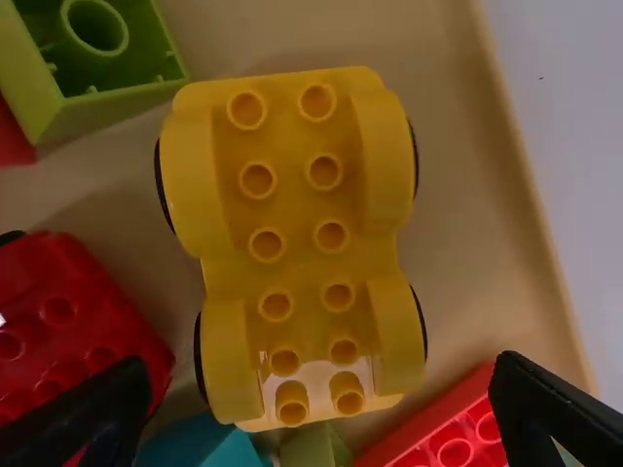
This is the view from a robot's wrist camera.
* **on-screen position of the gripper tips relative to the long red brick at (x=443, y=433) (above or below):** above
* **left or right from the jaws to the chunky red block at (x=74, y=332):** left
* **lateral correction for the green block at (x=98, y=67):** left
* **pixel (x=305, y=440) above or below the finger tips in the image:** below
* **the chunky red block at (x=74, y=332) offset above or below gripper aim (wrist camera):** 5 mm up
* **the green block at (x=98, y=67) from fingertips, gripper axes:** 50 mm left, then 70 mm up, then 23 mm forward
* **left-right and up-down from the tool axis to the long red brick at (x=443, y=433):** 42 mm right, then 44 mm down
